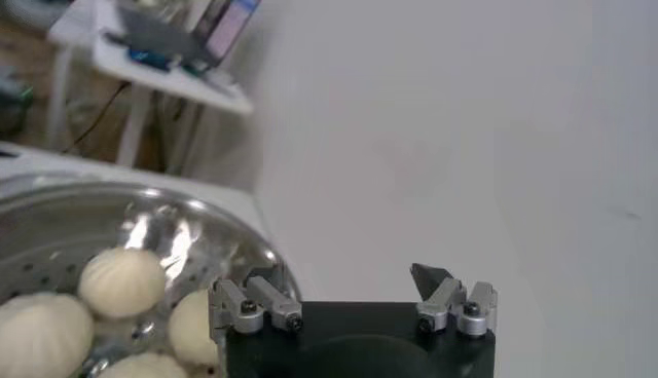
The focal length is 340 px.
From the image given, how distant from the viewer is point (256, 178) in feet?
3.18

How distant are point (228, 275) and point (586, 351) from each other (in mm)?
389

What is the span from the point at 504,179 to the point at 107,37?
879 mm

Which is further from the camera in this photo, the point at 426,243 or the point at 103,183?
the point at 426,243

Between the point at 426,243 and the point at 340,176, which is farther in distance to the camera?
the point at 340,176

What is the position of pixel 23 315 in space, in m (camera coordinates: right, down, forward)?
(-0.229, 0.091, 0.251)

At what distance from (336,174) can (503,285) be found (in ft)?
1.21

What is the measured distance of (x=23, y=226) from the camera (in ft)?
1.05

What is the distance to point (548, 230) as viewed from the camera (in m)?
0.36

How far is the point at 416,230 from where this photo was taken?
491 mm

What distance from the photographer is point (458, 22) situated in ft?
1.66

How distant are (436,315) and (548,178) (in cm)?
30.1

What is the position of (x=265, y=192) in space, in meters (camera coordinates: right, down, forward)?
(-0.178, -0.001, 0.908)

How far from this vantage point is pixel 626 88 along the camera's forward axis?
329 mm

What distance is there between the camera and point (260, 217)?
2.848 feet

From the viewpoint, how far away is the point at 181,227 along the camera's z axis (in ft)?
1.43

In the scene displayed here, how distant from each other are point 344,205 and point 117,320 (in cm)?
39.6

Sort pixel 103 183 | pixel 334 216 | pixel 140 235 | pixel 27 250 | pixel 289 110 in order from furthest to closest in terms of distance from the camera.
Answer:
pixel 289 110 > pixel 334 216 > pixel 140 235 > pixel 103 183 > pixel 27 250

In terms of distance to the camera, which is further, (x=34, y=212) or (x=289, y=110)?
(x=289, y=110)

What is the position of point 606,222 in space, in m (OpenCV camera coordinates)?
(0.260, 0.028, 0.321)

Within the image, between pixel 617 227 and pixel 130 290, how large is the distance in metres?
0.46

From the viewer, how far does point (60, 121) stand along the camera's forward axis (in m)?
1.40

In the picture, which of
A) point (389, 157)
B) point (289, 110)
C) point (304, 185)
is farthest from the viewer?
point (289, 110)
